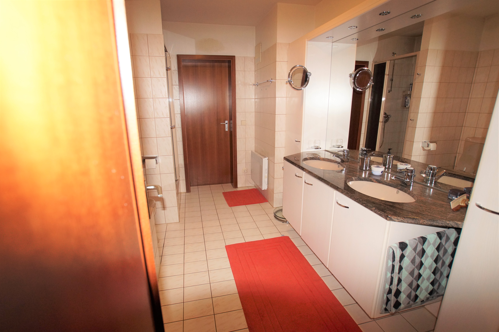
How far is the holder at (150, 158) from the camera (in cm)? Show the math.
Endpoints: (142, 159), (157, 159)
Actual size ≈ 16.6 cm
Size in pixels = 157 − 142 = 15 px
Focal length ≈ 220 px
Distance from the camera = focal length × actual size / size in pixels = 220 × 16.6 / 15 = 243.5 cm
